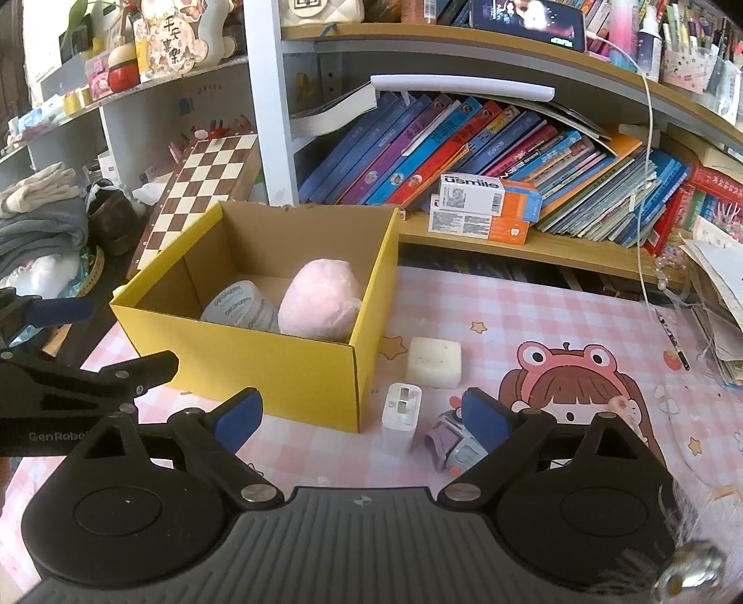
Q1. If a photographer sorted just the bookshelf near <599, 256> and the white charger near <400, 410> into near and far layers, would the white charger near <400, 410> go in the foreground or the background?
Options: the foreground | the background
A1. the foreground

Q2. Which of the bookshelf near <599, 256> or the white charger near <400, 410> could a straight wire from the camera reach only using the longer length?
Options: the bookshelf | the white charger
A2. the bookshelf

Q3. Moving the center of a region of interest from the white charger near <400, 410> over to the bookshelf near <599, 256>, is the horizontal move to the left or right?
Options: right | left
A3. right

Q4. Which way, left or right in the camera's view, would the bookshelf near <599, 256> move if kicked on the side turned away from the white charger near <400, 410>?
Options: left | right
A4. left

